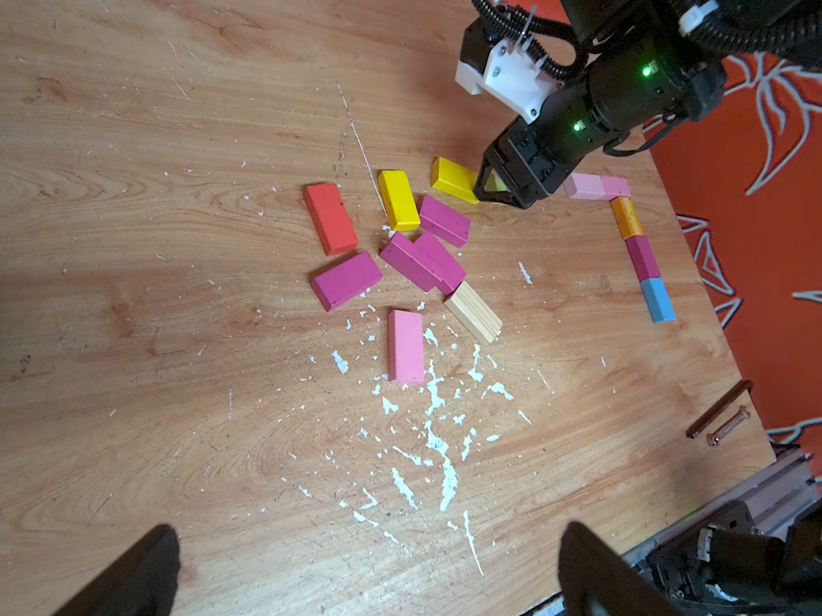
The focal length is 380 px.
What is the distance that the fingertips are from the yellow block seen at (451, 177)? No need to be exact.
39 centimeters
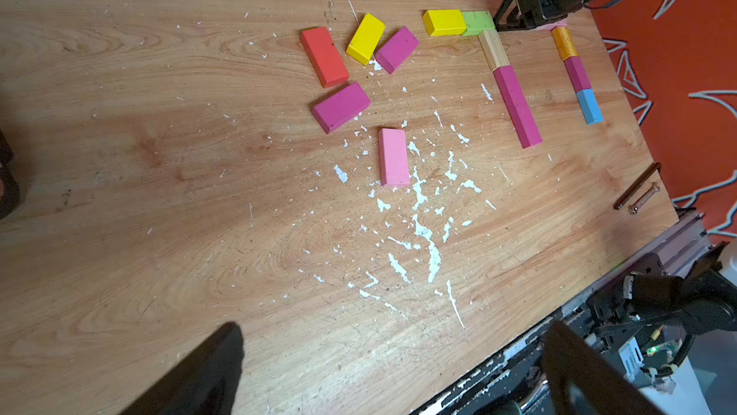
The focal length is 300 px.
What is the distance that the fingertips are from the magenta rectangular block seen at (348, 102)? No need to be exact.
26 centimeters
